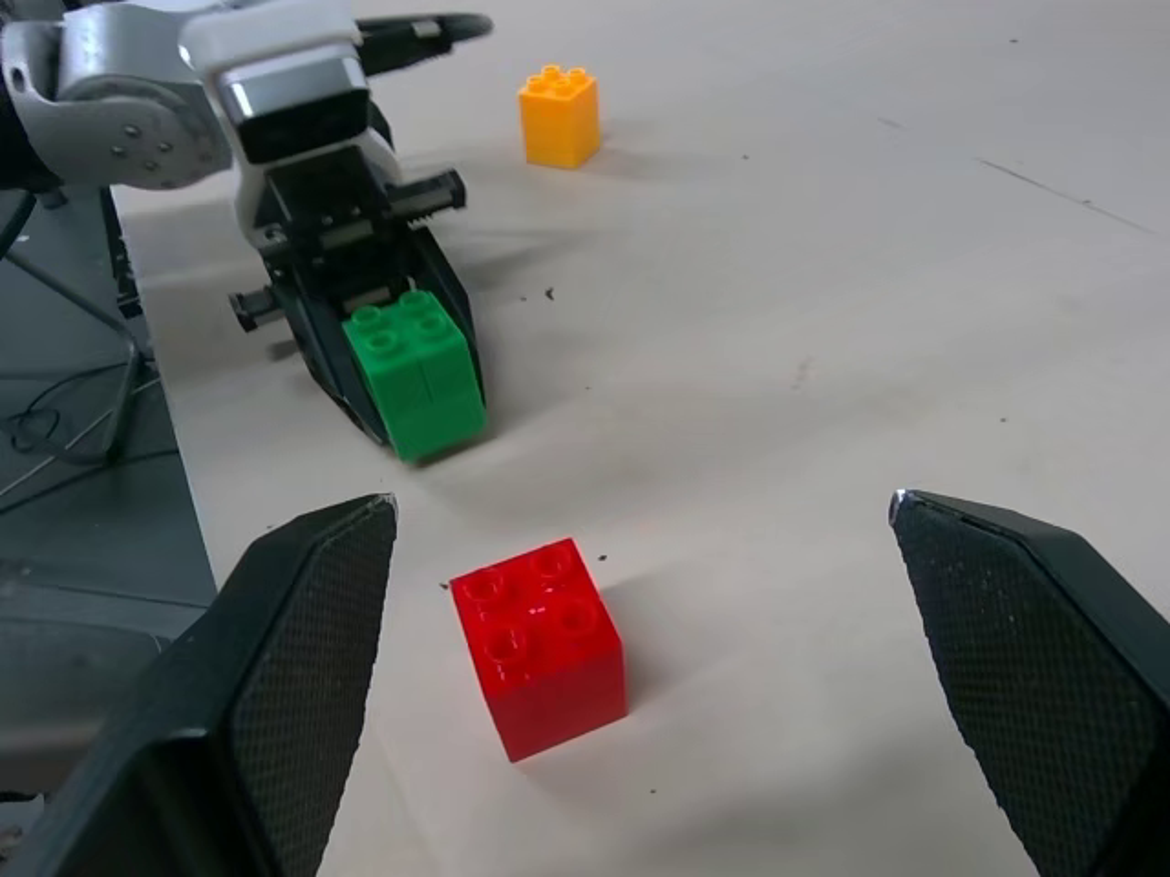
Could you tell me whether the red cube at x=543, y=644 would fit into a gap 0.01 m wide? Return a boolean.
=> false
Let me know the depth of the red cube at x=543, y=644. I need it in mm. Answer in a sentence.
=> The red cube at x=543, y=644 has a depth from the camera of 148 mm.
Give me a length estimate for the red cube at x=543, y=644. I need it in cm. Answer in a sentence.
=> The real-world length of the red cube at x=543, y=644 comes to approximately 4.4 cm.
